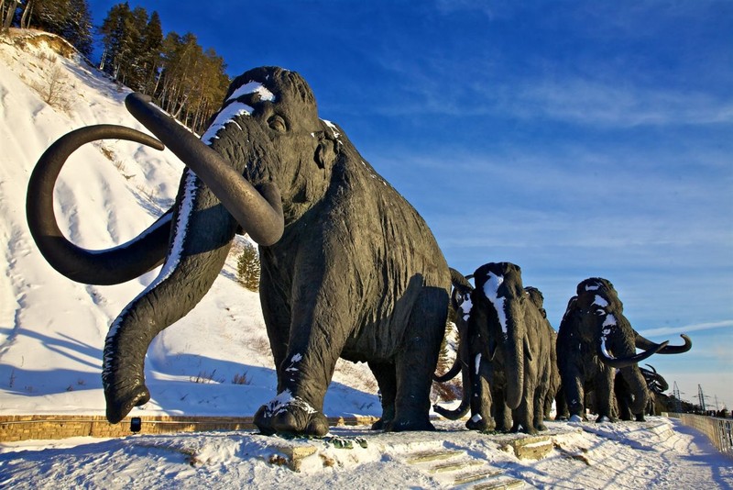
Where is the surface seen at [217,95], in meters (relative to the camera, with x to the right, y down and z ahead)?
(-12.48, -12.48, 48.47)

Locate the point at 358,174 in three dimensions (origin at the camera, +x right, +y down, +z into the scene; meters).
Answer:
(-0.07, -0.61, 5.04)

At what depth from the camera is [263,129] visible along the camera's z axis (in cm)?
431

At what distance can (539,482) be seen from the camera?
464 cm

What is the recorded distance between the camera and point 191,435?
134 inches

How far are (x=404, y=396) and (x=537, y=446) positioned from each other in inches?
56.1

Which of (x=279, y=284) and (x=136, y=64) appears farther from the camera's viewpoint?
(x=136, y=64)

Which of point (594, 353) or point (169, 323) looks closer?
point (169, 323)

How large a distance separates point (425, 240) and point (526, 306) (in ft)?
6.58

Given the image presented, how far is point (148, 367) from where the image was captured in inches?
597

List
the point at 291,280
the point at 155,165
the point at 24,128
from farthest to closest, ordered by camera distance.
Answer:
the point at 155,165 > the point at 24,128 > the point at 291,280

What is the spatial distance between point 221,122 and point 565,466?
4.59 m

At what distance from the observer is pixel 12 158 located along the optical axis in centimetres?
1909

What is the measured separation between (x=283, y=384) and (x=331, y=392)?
492 inches

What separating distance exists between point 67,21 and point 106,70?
4594 millimetres

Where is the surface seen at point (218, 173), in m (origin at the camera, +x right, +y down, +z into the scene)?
(-0.84, -0.40, 3.29)

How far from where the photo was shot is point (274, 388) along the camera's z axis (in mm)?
14172

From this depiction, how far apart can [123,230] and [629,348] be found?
17601 millimetres

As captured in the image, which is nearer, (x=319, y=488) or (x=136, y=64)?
(x=319, y=488)

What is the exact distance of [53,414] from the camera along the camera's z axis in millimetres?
8102

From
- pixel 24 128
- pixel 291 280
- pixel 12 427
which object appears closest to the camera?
pixel 291 280

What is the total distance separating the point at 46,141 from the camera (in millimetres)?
21578

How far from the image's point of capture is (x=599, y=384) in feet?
40.6
